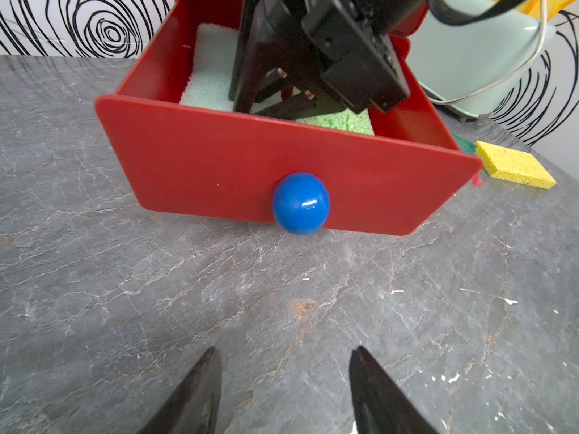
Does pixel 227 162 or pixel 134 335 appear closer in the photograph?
pixel 227 162

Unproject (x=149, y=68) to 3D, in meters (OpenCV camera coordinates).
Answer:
(-0.078, -0.077, 0.134)

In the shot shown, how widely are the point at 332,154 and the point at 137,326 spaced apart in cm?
17.2

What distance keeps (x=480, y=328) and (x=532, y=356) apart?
5.0cm

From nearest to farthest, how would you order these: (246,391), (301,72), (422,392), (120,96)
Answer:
(120,96) → (301,72) → (246,391) → (422,392)

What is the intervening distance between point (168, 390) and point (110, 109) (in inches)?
6.16

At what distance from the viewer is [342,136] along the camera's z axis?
0.362ft

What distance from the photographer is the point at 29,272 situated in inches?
6.86

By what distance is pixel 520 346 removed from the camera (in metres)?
0.235

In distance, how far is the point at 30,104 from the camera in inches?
10.68

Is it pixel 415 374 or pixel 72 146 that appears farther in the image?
pixel 72 146

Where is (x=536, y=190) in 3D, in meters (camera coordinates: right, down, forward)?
(0.423, -0.043, 0.426)

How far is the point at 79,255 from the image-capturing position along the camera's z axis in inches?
7.44

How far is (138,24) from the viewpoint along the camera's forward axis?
391mm

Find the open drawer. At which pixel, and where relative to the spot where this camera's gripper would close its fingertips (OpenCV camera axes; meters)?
[224,157], offset (-0.030, -0.078, 0.023)

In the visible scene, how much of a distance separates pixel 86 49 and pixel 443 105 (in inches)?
26.39

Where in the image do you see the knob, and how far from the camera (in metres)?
(300, 202), 0.116 metres

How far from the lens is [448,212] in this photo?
331 millimetres

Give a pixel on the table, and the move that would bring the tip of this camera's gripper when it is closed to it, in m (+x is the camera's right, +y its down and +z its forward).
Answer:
(52,281), offset (-0.172, -0.006, 0.079)

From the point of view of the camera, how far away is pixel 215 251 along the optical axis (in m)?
0.218
